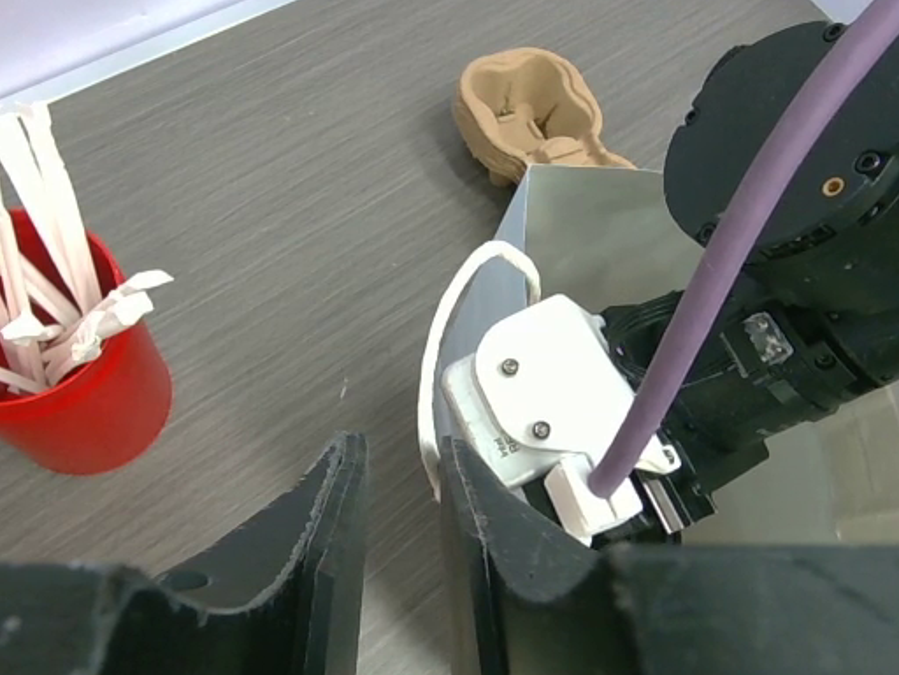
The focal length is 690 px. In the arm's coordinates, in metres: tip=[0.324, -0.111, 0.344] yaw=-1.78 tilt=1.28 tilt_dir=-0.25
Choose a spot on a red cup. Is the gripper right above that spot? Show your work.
Red cup: pixel (104, 413)
Where the gripper would land: (337, 586)
Error right in the image ≈ -0.131 m
Error up in the image ≈ 0.078 m
Image right, in the arm's axes = (cos(yaw), sin(yaw)) = (cos(-1.78), sin(-1.78)) = (-0.208, -0.978)
Image up, in the arm's axes = (-sin(yaw), cos(yaw)) = (0.978, -0.208)
Move = error right × image right + error up × image up = -0.131 × (-0.208, -0.978) + 0.078 × (0.978, -0.208) = (0.104, 0.112) m
New position = tip + move = (0.324, -0.111) + (0.104, 0.112) = (0.428, 0.001) m
Distance to move = √(0.104² + 0.112²) = 0.153 m
Lined up (within 0.02 m)? 0.153 ≥ 0.02, so no
